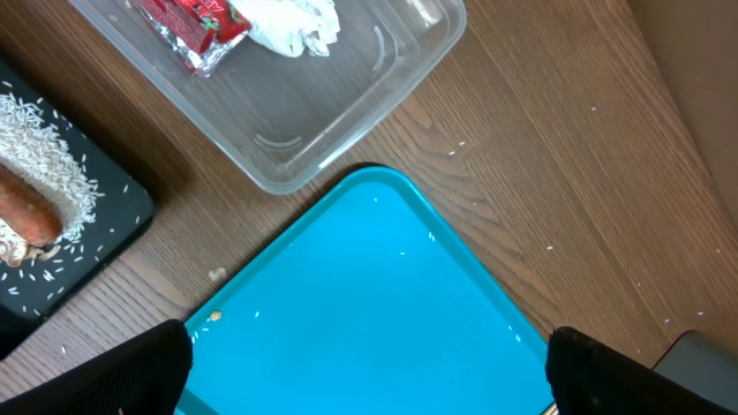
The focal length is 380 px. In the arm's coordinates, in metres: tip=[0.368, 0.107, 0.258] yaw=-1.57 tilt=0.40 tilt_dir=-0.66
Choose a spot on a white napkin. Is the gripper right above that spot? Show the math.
White napkin: pixel (295, 23)
Where the gripper would land: (298, 207)
Offset right in the picture ≈ -0.002 m
Offset up in the picture ≈ 0.145 m
Picture right, in the arm's axes = (cos(yaw), sin(yaw)) = (cos(-1.57), sin(-1.57)) = (0.001, -1.000)
Picture up, in the arm's axes = (-sin(yaw), cos(yaw)) = (1.000, 0.001)
Move = offset right × picture right + offset up × picture up = -0.002 × (0.001, -1.000) + 0.145 × (1.000, 0.001) = (0.145, 0.002) m
Goal = tip + move = (0.368, 0.107) + (0.145, 0.002) = (0.513, 0.109) m
Distance to move = √(0.145² + 0.002²) = 0.145 m
Lined up (within 0.02 m)? 0.145 ≥ 0.02, so no
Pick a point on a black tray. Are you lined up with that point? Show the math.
Black tray: pixel (123, 208)
Where the gripper would land: (298, 207)
Offset right in the picture ≈ -0.139 m
Offset up in the picture ≈ 0.005 m
Picture right, in the arm's axes = (cos(yaw), sin(yaw)) = (cos(-1.57), sin(-1.57)) = (0.001, -1.000)
Picture up, in the arm's axes = (-sin(yaw), cos(yaw)) = (1.000, 0.001)
Move = offset right × picture right + offset up × picture up = -0.139 × (0.001, -1.000) + 0.005 × (1.000, 0.001) = (0.005, 0.139) m
Goal = tip + move = (0.368, 0.107) + (0.005, 0.139) = (0.373, 0.246) m
Distance to move = √(0.005² + 0.139²) = 0.139 m
Lined up (within 0.02 m)? 0.139 ≥ 0.02, so no
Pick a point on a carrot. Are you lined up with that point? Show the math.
Carrot: pixel (29, 214)
Where the gripper would land: (298, 207)
Offset right in the picture ≈ -0.199 m
Offset up in the picture ≈ 0.002 m
Picture right, in the arm's axes = (cos(yaw), sin(yaw)) = (cos(-1.57), sin(-1.57)) = (0.001, -1.000)
Picture up, in the arm's axes = (-sin(yaw), cos(yaw)) = (1.000, 0.001)
Move = offset right × picture right + offset up × picture up = -0.199 × (0.001, -1.000) + 0.002 × (1.000, 0.001) = (0.002, 0.199) m
Goal = tip + move = (0.368, 0.107) + (0.002, 0.199) = (0.370, 0.306) m
Distance to move = √(0.002² + 0.199²) = 0.199 m
Lined up (within 0.02 m)? 0.199 ≥ 0.02, so no
